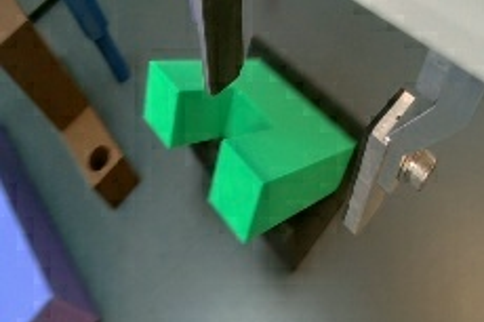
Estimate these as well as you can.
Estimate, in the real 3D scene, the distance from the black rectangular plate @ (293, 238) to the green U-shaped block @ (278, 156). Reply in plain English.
Roughly 4.3 cm in a straight line.
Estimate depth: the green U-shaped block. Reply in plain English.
That's 18.1 cm.
